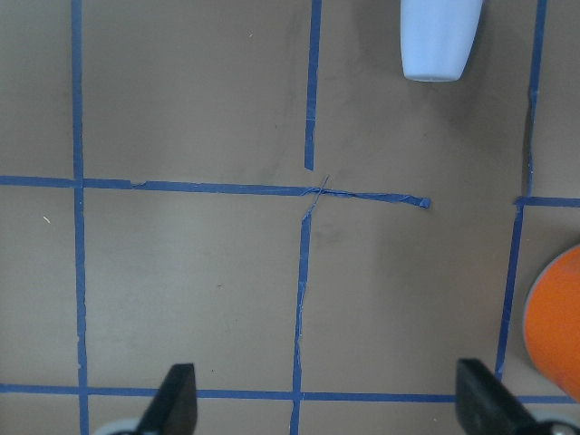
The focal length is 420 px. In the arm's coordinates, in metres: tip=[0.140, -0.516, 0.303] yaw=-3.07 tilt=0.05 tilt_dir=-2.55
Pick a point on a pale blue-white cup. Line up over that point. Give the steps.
Pale blue-white cup: at (438, 27)
Spot straight below the gripper: (293, 249)
Gap right in the image ≈ 0.132 m
Gap up in the image ≈ 0.208 m
Image right, in the arm's axes = (cos(yaw), sin(yaw)) = (cos(-3.07), sin(-3.07)) = (-0.997, -0.072)
Image up, in the arm's axes = (-sin(yaw), cos(yaw)) = (0.072, -0.997)
Move = gap right · image right + gap up · image up = 0.132 · (-0.997, -0.072) + 0.208 · (0.072, -0.997) = (-0.117, -0.217) m
Goal = tip + move = (0.140, -0.516) + (-0.117, -0.217) = (0.023, -0.733) m
Distance to move = √((-0.117)² + (-0.217)²) = 0.247 m
Already lined up (within 0.02 m)? 0.247 ≥ 0.02, so no
